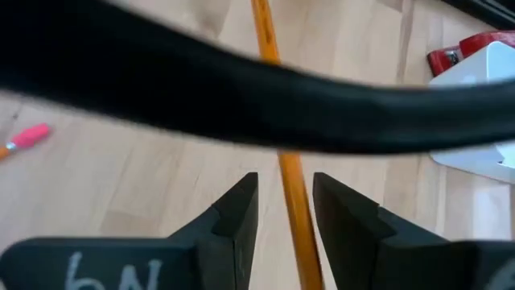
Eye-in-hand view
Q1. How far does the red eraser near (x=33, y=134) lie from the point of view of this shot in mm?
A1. 218 mm.

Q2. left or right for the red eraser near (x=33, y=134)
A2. Looks like left.

